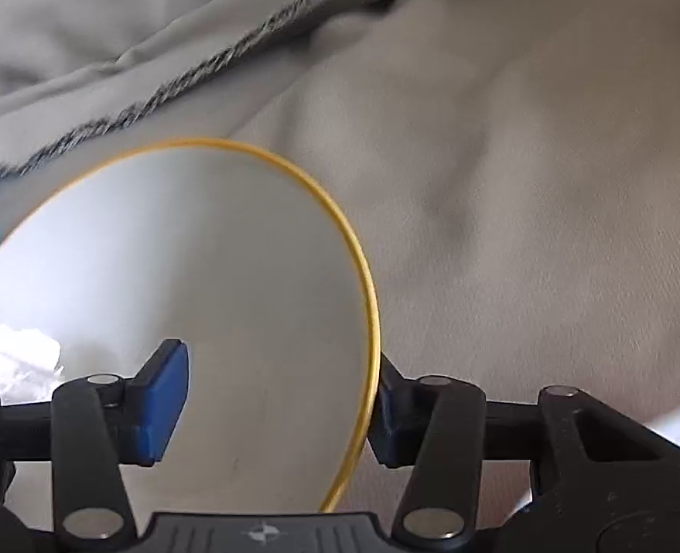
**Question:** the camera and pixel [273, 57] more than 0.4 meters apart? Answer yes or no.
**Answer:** no

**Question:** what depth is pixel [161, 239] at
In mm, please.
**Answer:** 164 millimeters

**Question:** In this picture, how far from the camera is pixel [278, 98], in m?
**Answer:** 0.277 meters

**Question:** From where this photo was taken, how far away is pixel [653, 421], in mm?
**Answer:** 154 millimeters

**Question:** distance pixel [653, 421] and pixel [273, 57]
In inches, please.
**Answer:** 10.4 inches

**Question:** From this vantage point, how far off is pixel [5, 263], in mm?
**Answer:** 164 millimeters

